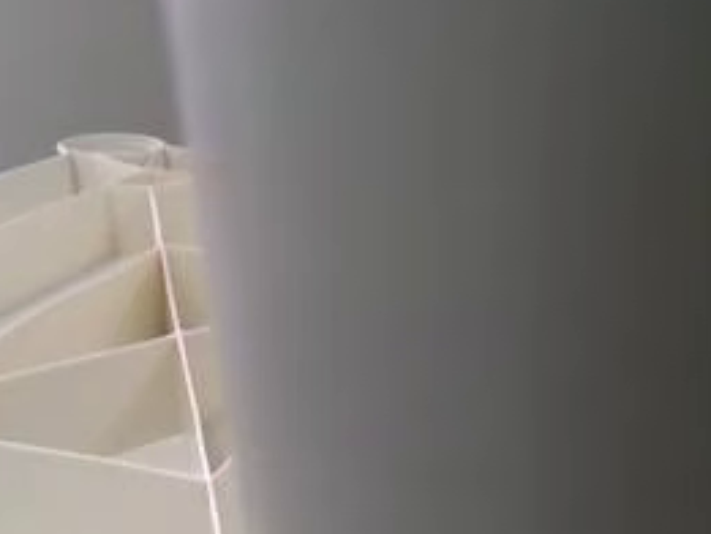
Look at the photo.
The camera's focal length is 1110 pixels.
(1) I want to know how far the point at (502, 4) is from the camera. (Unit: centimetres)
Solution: Estimated at 4.2 centimetres.
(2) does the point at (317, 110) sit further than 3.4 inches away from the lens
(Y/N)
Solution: N
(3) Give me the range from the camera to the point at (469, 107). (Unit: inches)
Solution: 1.7 inches.
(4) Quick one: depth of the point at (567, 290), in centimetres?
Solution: I'd estimate 4.3 centimetres.
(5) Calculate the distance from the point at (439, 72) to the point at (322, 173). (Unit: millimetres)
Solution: Estimated: 7 millimetres.
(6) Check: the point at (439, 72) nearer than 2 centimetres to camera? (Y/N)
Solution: N
